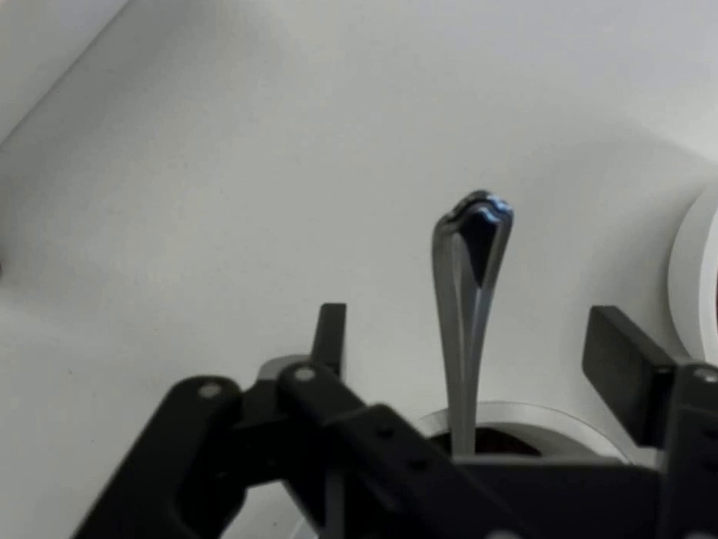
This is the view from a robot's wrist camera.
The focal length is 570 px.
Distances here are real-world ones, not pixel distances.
Measured point to point, point (233, 131) and point (702, 195) are 201 millimetres apart.
Measured from the camera, point (269, 228) is 226 millimetres away.
For point (659, 148) versus point (233, 131), closer to the camera is point (233, 131).
The camera depth at point (407, 336) is 242 millimetres.
The actual distance between point (659, 148) and point (269, 228) is close to 182 millimetres.
Depth-wise, of point (702, 195) and point (15, 29), the nearer is point (15, 29).
Seen from the camera, point (62, 18) lies at a depth of 177 millimetres.
